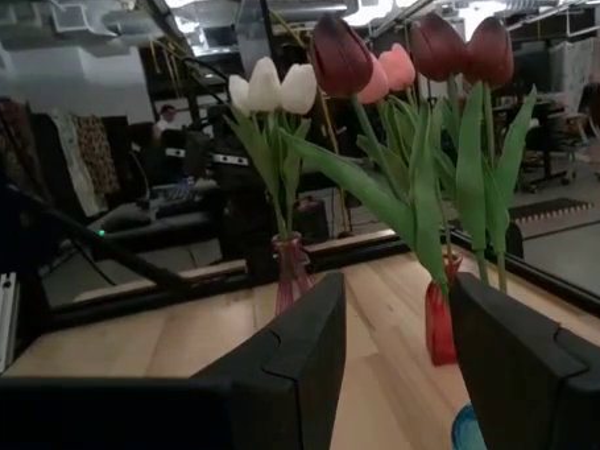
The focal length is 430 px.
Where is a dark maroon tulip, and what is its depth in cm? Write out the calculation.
Location: (340, 57)
Endpoints: (312, 32), (363, 88)
Span in the image = √((363 - 312)² + (88 - 32)²) = 76 px
Physical span ≈ 4.1 cm
Depth = focal length · physical span / span in the image = 430 · 4.1 / 76 = 23.2 cm
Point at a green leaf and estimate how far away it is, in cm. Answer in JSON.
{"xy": [508, 166], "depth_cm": 26.1}
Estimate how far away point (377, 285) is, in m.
0.671
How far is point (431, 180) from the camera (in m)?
0.256
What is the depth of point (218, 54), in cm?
497.7
